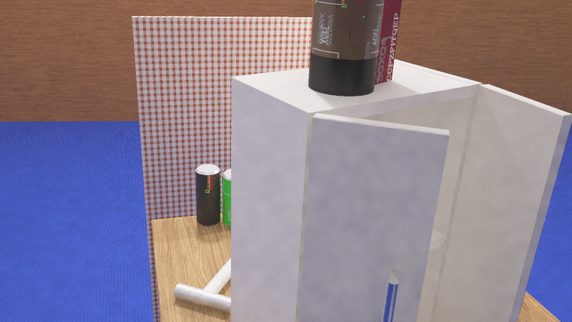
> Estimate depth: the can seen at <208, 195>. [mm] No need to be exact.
1123 mm
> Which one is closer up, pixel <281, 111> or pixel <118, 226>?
Pixel <281, 111>
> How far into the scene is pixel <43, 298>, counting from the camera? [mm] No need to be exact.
2085 mm
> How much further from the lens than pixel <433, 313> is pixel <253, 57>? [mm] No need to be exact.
671 mm
